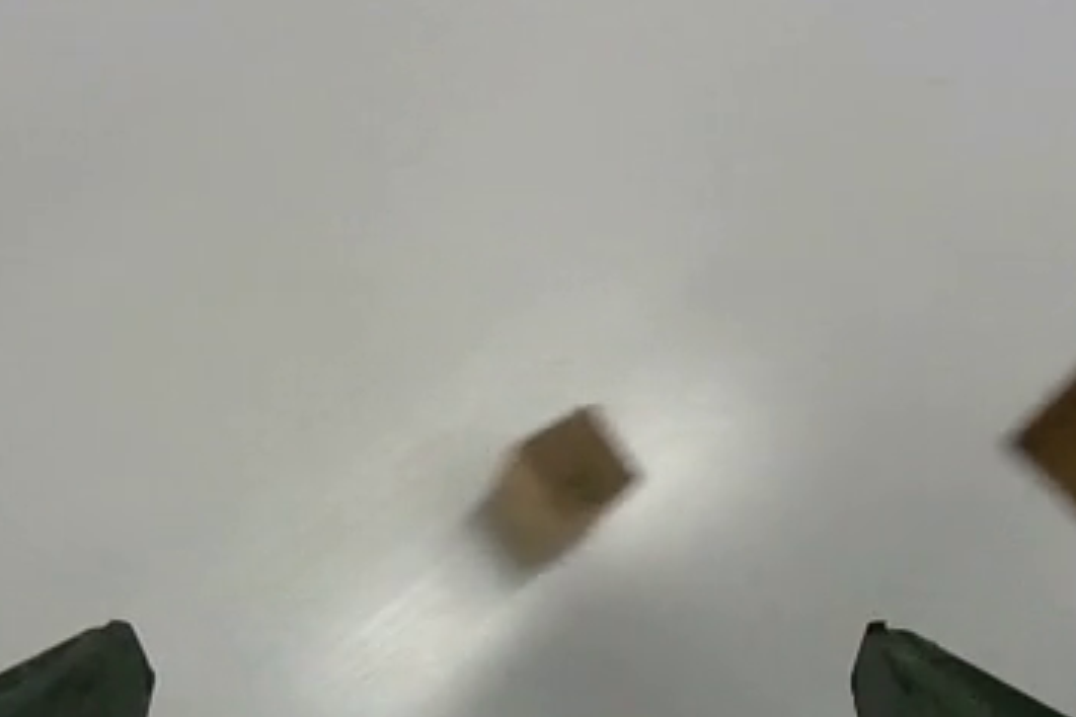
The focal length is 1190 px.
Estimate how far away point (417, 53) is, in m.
0.456
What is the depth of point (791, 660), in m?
0.423
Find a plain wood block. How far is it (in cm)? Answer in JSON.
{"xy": [569, 472], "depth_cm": 36.4}
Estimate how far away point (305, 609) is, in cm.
39.4
